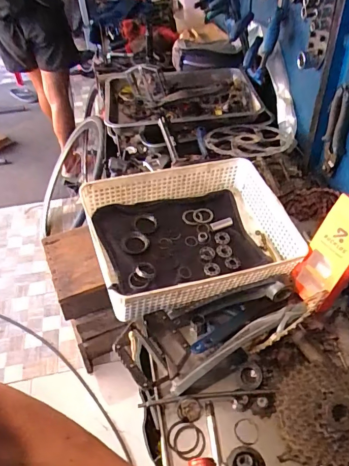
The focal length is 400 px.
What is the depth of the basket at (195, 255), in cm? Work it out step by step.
Opposite edges: (97, 257), (283, 206)
True size ≈ 33.9 cm
Apparent size = √((283 - 97)² + (257 - 206)²) = 193 px
Depth = focal length · true size / apparent size = 400 · 33.9 / 193 = 70.3 cm
